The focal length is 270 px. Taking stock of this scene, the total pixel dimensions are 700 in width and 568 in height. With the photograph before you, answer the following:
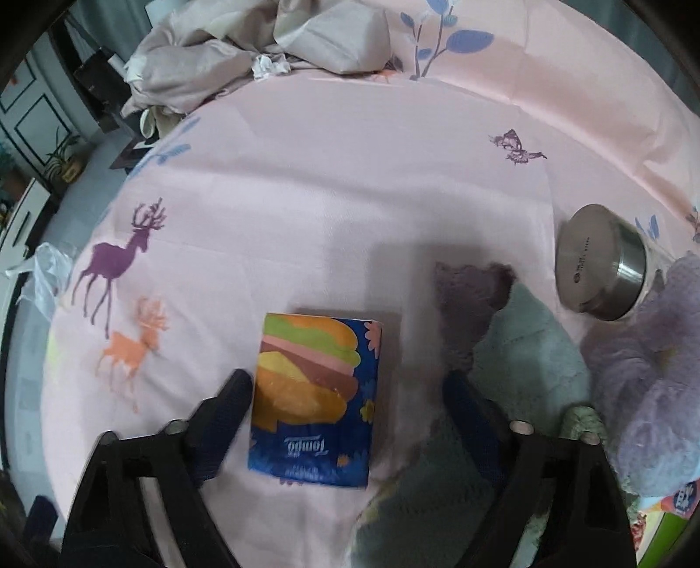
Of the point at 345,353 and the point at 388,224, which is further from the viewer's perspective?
the point at 388,224

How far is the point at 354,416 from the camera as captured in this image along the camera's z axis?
0.315 ft

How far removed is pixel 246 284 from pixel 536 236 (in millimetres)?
184

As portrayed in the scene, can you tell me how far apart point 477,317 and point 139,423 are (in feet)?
0.67

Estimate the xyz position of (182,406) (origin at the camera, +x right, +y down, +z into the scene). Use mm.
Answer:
(-90, 59, 118)

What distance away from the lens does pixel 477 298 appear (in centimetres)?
13.3

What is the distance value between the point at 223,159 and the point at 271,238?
96 mm

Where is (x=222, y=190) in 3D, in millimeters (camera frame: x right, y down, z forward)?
(-88, -76, 164)

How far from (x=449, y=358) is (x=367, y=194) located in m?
0.11

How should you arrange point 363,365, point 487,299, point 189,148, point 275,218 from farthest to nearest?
1. point 189,148
2. point 275,218
3. point 487,299
4. point 363,365

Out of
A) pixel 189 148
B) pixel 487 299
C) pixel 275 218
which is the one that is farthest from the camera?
pixel 189 148

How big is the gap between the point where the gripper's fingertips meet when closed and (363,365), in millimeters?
29

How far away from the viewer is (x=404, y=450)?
0.11m

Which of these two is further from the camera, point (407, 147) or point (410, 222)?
point (407, 147)

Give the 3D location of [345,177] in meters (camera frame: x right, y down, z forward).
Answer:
(-0.002, -0.078, 0.162)

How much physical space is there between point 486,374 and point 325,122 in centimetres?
21.1

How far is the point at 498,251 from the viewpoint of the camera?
0.14 metres

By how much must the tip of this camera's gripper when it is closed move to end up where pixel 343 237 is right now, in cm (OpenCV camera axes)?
(-0.4, -7.0, 1.8)

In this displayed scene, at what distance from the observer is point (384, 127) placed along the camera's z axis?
7.18 inches

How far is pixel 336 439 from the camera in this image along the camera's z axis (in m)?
0.09

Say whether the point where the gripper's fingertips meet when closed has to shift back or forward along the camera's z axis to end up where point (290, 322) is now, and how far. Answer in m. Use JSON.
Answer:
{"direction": "back", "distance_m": 0.019}

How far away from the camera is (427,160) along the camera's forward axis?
0.551 ft

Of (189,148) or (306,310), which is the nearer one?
(306,310)

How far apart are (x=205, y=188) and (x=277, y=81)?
0.573 feet

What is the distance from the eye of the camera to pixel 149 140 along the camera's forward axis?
1.180 ft

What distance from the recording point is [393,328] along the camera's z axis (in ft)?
0.43

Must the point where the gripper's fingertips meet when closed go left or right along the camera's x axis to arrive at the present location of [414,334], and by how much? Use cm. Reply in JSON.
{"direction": "right", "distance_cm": 3.1}
